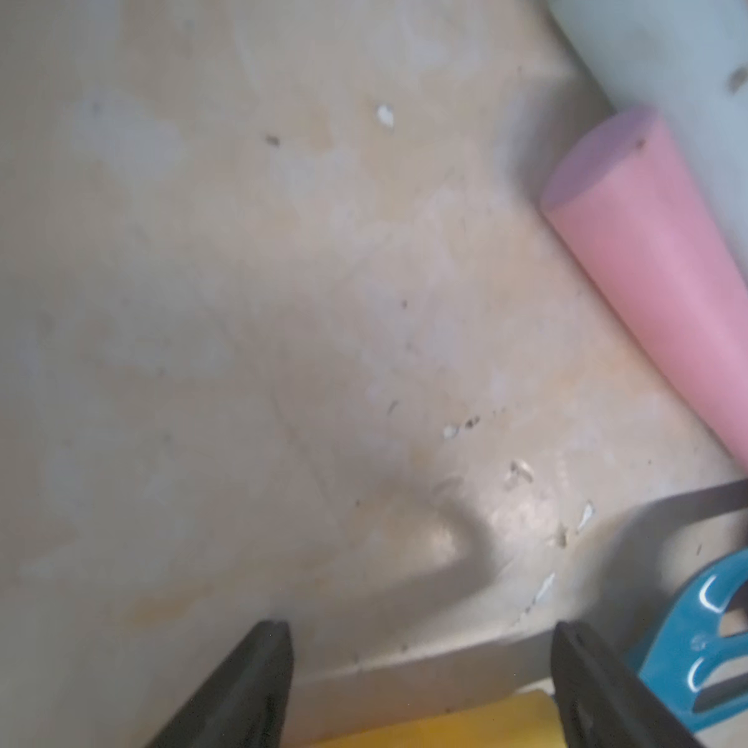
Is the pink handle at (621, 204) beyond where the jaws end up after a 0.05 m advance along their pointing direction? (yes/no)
no
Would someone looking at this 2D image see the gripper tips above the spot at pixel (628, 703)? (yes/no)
Yes.
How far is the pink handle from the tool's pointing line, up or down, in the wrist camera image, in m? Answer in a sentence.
Seen from the wrist camera, the pink handle sits off the gripper axis vertically, at 0.083 m up.
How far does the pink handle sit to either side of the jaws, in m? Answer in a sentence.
The arm's lateral step to align the jaws with the pink handle is 0.040 m right.
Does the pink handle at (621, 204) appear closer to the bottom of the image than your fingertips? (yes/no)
No.
